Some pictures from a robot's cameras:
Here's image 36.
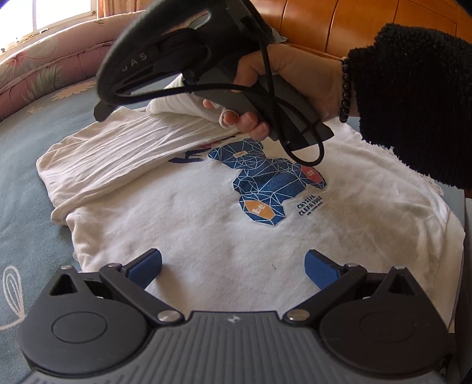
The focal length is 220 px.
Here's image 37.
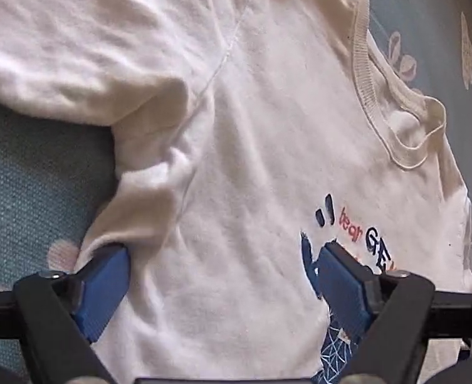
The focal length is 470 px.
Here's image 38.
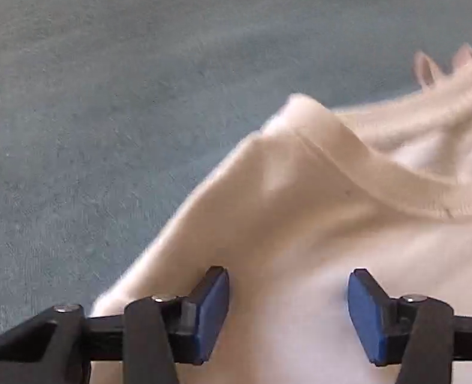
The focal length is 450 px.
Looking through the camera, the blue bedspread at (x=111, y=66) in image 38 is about 8 inches away.
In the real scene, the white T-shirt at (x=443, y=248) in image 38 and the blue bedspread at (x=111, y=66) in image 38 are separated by 6 inches, point to point.
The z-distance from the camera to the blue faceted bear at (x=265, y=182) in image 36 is 9 inches.
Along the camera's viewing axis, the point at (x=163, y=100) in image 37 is 7 inches out.
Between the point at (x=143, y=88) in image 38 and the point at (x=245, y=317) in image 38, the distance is 4 inches.
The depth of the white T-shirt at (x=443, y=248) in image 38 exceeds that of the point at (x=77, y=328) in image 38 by 3 inches.
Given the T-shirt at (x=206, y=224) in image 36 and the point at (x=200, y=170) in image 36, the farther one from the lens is the point at (x=200, y=170) in image 36.
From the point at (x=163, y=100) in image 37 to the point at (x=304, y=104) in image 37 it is 4 inches.
